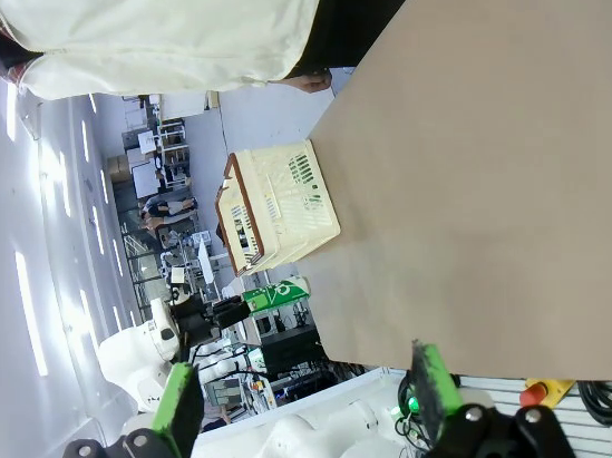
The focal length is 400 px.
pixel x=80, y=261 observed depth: 4.65 m
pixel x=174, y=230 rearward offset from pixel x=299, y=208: 4.62 m
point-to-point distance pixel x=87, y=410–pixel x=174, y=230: 2.82 m
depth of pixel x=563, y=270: 0.43 m
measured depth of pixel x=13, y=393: 2.14 m
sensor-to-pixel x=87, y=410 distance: 3.45 m
